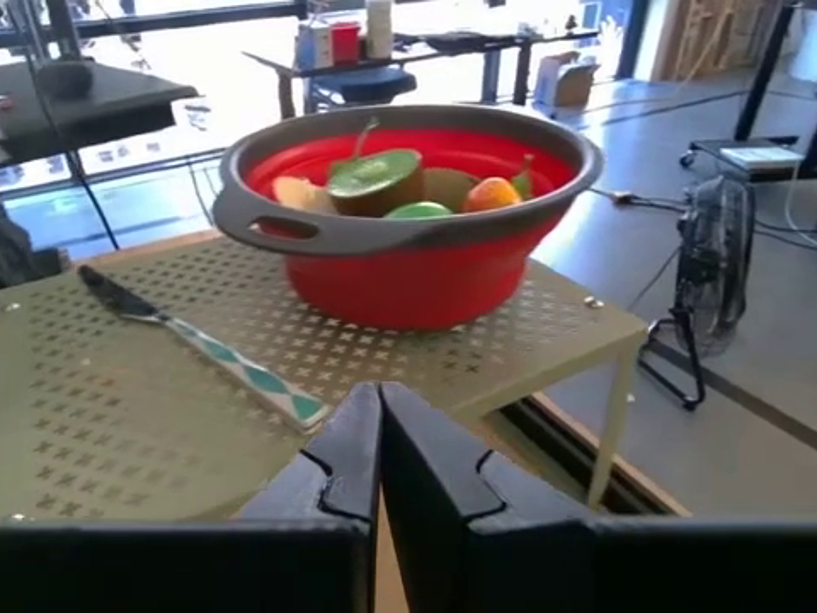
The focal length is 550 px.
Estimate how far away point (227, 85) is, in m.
3.44
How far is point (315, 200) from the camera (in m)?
0.28
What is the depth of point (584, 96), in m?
3.91
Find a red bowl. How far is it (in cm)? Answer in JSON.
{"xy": [399, 274], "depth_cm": 24.9}
